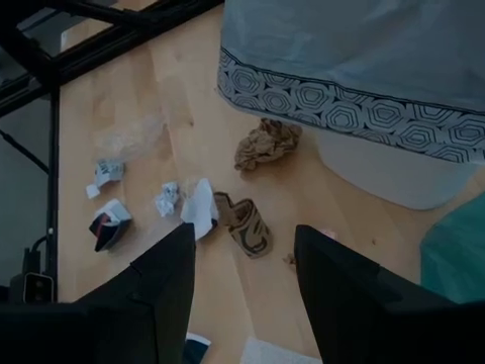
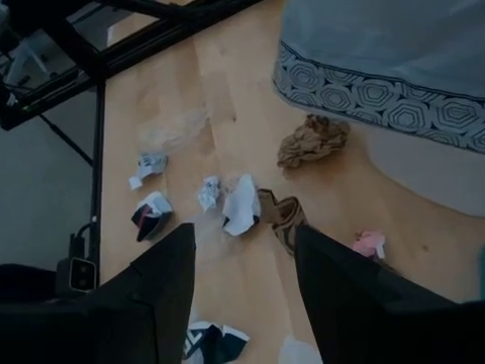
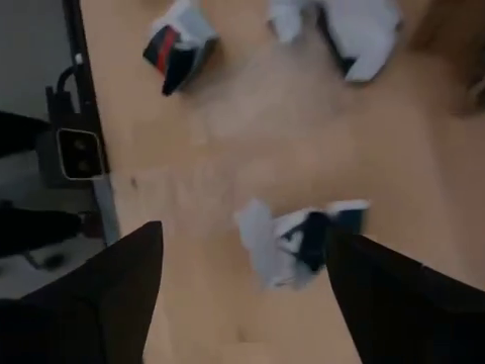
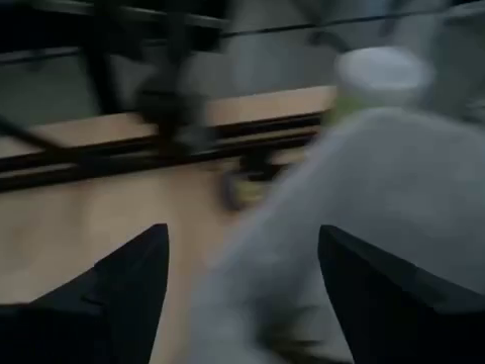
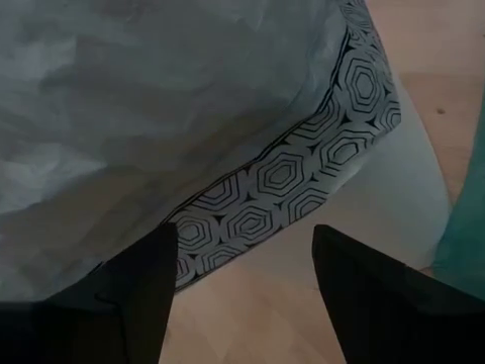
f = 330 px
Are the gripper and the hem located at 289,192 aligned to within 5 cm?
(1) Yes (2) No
1
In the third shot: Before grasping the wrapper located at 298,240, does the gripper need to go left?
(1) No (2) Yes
1
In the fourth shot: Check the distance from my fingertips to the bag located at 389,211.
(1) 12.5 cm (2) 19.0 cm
2
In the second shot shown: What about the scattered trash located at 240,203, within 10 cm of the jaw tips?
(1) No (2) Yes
1
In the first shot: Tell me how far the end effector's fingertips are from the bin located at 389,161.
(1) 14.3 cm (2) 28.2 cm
2
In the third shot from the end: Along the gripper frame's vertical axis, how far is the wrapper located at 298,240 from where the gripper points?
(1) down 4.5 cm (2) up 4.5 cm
1
